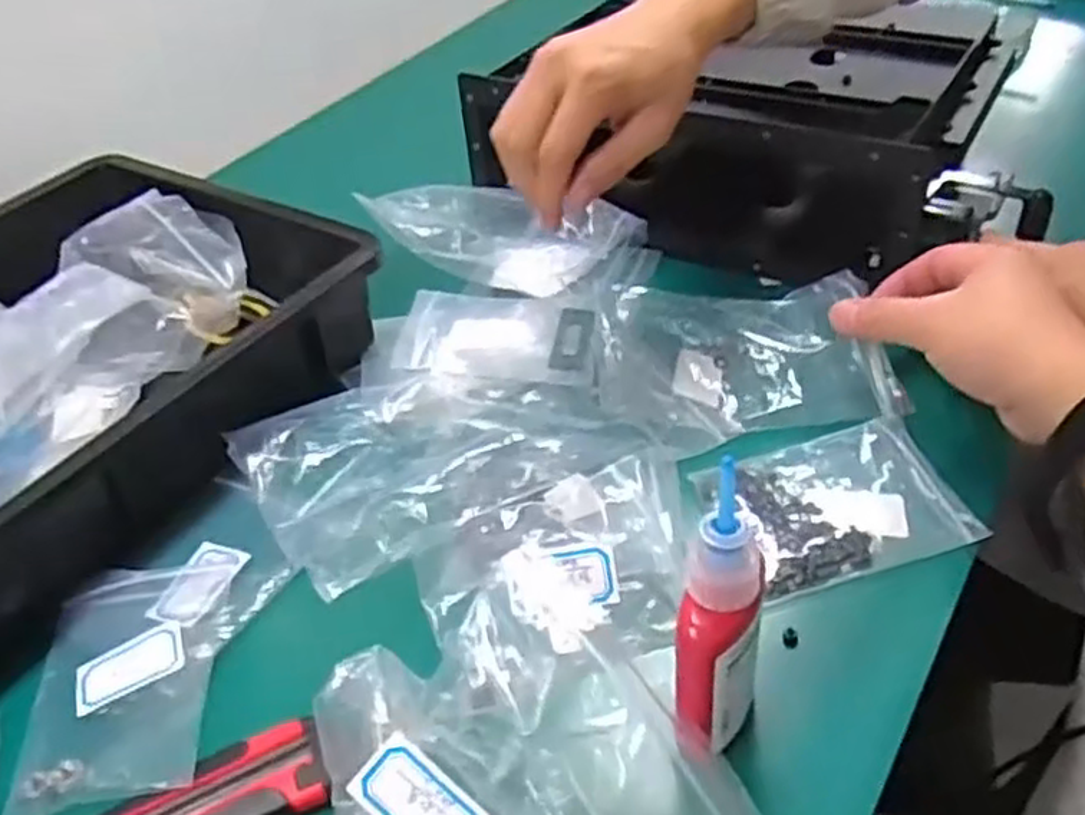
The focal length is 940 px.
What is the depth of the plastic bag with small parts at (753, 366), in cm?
57.2
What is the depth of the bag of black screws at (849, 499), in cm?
49.9
